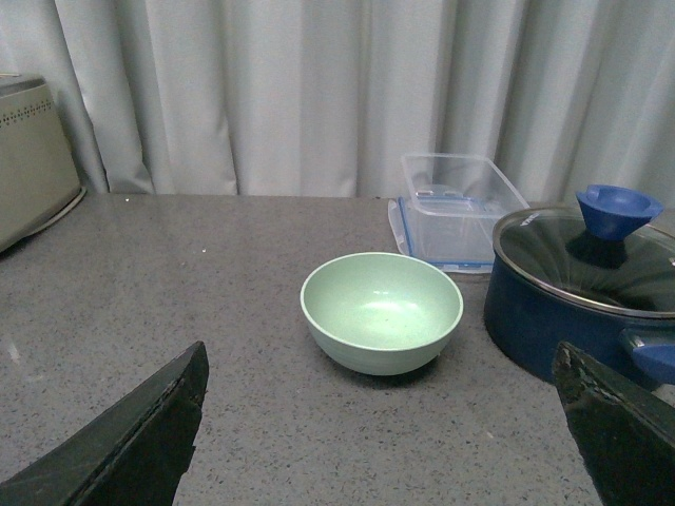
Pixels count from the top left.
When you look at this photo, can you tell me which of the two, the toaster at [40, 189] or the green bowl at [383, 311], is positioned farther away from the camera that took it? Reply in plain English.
The farther one is the toaster.
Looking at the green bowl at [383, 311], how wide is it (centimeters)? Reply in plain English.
I'd say 12.9 cm.
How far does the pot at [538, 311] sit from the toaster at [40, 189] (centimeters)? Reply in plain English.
About 64.1 cm apart.
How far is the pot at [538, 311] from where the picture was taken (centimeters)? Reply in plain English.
33.1 cm from the camera.
